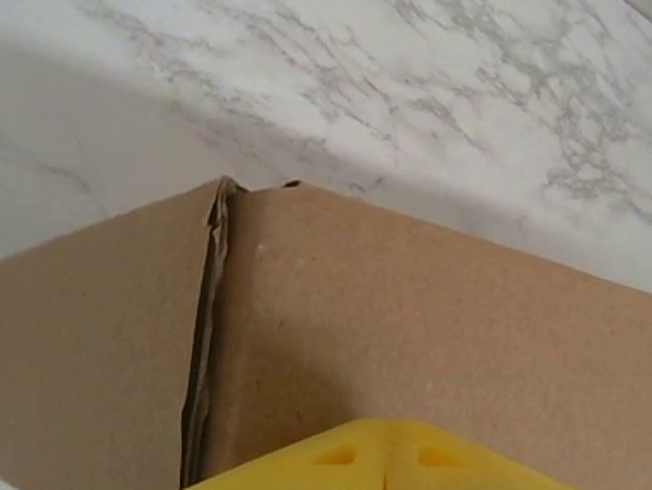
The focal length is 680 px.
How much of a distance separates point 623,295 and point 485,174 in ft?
0.927

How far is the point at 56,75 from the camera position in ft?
0.875

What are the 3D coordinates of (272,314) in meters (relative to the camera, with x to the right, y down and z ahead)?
(-0.008, 0.010, 0.099)

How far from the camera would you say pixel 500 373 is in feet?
0.404

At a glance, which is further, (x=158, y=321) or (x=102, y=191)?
(x=102, y=191)

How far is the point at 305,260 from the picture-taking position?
0.103 metres

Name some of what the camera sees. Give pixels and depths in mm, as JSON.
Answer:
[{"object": "box", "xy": [521, 354], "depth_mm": 127}]

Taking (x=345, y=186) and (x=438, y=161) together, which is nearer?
(x=345, y=186)

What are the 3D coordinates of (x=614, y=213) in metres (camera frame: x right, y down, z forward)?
(0.228, -0.025, 0.518)

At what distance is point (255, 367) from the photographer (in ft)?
0.318

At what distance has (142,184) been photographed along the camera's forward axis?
0.274m

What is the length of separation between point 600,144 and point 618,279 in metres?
0.120

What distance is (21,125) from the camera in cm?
25.2

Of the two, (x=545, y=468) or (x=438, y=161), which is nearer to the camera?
(x=545, y=468)

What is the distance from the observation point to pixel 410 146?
1.266 feet

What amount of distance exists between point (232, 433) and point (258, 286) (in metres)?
0.021

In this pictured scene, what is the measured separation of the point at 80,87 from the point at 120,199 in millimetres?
47

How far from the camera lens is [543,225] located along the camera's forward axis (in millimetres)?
447
